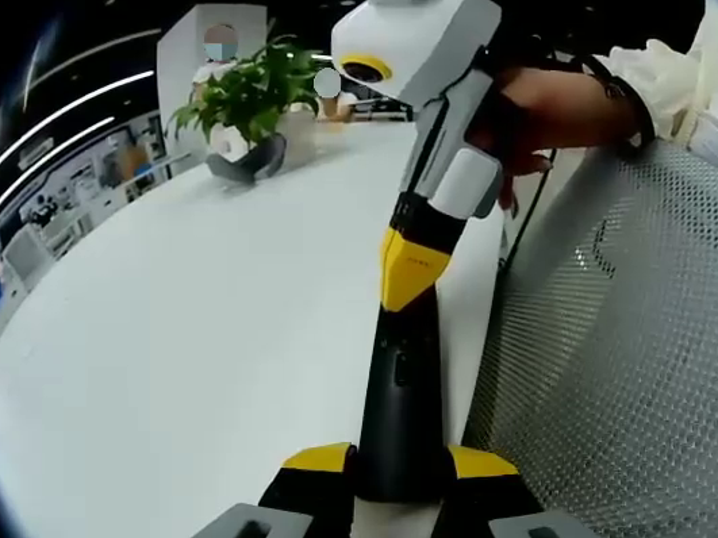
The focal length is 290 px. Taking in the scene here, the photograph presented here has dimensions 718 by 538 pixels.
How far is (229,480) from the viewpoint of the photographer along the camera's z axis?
0.106 metres

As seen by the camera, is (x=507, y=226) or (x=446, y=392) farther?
(x=507, y=226)

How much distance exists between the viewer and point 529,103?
114 mm

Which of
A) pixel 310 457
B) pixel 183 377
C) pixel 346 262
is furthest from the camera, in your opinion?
pixel 346 262

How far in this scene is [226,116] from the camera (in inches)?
20.22

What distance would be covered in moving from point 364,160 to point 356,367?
0.513m

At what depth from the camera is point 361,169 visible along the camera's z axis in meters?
0.516

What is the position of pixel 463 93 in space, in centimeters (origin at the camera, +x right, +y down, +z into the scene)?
(4.2, -8.0, 10.4)

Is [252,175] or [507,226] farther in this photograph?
[252,175]

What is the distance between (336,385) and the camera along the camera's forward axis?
151 millimetres

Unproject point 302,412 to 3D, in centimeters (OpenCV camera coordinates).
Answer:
(-3.3, 7.6, 13.8)

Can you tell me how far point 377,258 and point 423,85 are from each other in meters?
0.157

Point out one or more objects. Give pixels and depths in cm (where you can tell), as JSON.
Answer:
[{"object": "long black remote control", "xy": [402, 388], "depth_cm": 11.5}, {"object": "pale sleeve", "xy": [674, 70]}, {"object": "potted plant", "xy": [248, 106], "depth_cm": 51.2}, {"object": "white table", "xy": [185, 362], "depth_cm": 17.4}]

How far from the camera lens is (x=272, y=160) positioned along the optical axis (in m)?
0.557

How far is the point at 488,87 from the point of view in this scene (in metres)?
0.095

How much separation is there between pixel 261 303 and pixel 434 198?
16.1 centimetres

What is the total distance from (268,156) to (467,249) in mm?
484

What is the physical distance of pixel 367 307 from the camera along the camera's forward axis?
203 mm
